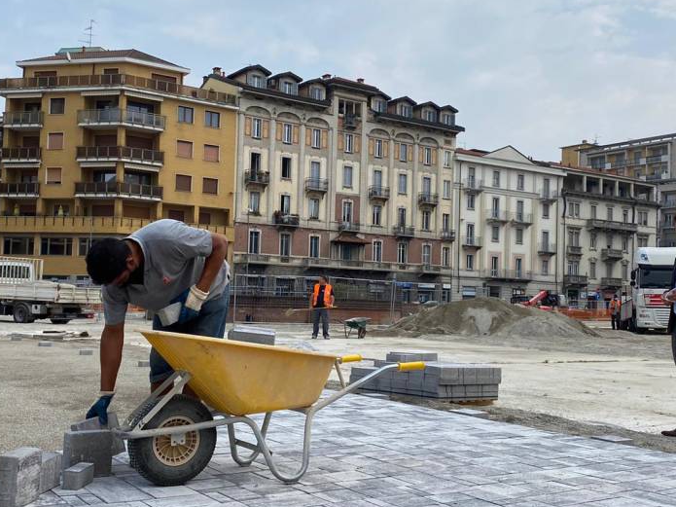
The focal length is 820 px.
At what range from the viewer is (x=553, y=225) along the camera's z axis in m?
71.4

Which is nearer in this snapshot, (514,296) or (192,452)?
(192,452)

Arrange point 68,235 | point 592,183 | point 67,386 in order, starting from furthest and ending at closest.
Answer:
point 592,183 > point 68,235 > point 67,386

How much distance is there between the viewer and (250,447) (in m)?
4.90

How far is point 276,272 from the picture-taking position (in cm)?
5646

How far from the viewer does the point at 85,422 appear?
15.3 feet

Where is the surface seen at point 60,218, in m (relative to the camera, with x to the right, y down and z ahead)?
(-17.63, -2.22, 52.54)

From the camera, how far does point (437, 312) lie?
3005 centimetres

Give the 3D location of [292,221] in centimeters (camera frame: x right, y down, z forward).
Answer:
(-317, -223, 5714)

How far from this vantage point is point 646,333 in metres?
32.5

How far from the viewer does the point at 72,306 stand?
29.6m

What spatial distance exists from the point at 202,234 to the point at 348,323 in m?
20.1

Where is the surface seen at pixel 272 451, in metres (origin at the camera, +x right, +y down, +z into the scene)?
(-0.44, 1.34, 5.56)

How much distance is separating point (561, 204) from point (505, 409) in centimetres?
6636

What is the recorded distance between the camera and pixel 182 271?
4.78 metres

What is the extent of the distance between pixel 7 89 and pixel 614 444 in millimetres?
56245

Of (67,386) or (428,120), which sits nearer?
(67,386)

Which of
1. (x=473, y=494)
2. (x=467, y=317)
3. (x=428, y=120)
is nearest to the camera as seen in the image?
(x=473, y=494)

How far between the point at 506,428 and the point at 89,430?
141 inches

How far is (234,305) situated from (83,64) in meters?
27.1

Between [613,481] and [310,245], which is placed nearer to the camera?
[613,481]

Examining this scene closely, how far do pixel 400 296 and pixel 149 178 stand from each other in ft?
74.3

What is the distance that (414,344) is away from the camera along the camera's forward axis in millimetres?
22769
